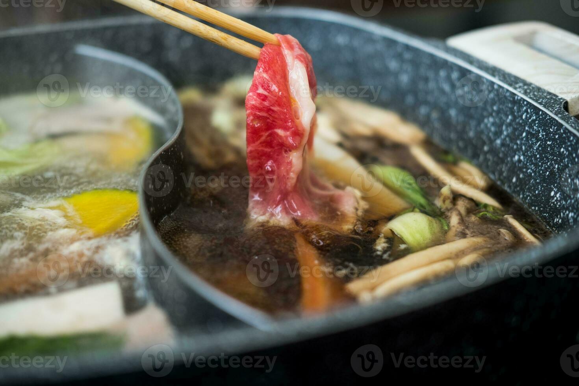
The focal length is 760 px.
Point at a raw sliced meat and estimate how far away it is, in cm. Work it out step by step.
Position in the image: (287, 142)
Endpoints: (277, 34), (299, 219)
Size in pixels = √((299 − 277)² + (219 − 34)²) = 186 px
Real size ≈ 9.7 cm
Distance from the camera = focal length × real size ÷ size in pixels = 760 × 9.7 ÷ 186 = 39.6 cm
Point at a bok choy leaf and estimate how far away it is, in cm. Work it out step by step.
Position in the image: (417, 230)
Endpoints: (386, 224), (443, 236)
Size in pixels = √((443 − 386)² + (236 − 224)²) = 58 px
Real size ≈ 3.0 cm
Distance from the camera = focal length × real size ÷ size in pixels = 760 × 3.0 ÷ 58 = 39.3 cm
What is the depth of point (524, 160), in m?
0.425
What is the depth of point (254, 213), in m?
0.407
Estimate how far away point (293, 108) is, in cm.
39.7
